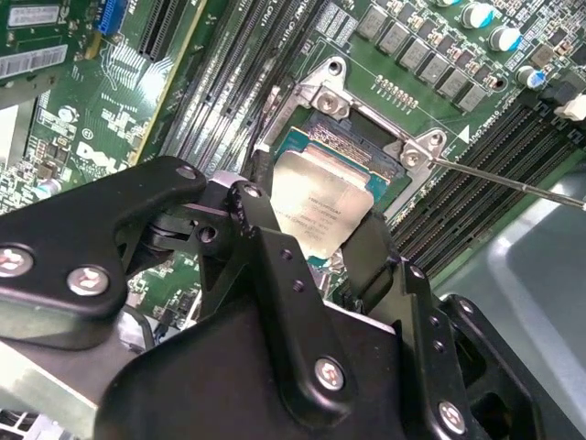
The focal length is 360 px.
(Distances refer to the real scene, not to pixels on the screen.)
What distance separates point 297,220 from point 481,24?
10.2 cm

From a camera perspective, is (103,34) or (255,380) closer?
(255,380)

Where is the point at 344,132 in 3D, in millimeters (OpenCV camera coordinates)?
(24, -38, 163)

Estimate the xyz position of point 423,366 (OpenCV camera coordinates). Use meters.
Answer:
(0.028, 0.031, 0.076)

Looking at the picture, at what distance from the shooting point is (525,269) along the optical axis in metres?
0.172

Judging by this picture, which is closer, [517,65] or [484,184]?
[517,65]

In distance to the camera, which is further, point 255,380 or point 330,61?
point 330,61

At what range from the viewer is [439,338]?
3.47 inches

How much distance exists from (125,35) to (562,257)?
0.696ft

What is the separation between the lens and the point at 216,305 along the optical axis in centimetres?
9.4

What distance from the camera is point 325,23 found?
144mm

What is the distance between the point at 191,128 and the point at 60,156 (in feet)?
0.234

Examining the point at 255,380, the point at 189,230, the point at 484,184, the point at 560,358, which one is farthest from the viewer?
the point at 484,184

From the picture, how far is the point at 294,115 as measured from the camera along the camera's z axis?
0.537 ft

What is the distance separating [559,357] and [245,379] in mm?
138

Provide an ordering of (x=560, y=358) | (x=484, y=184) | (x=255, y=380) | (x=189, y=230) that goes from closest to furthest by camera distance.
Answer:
(x=255, y=380), (x=189, y=230), (x=560, y=358), (x=484, y=184)

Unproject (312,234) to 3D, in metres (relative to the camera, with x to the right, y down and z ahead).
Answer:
(0.009, 0.007, 0.154)

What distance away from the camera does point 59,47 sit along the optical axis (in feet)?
0.404

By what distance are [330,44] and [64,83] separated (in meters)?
0.120

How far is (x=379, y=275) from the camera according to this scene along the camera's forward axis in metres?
0.127

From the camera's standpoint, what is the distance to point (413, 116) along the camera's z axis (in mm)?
161

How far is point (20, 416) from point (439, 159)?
0.278 meters

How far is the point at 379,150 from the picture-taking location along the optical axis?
0.547ft
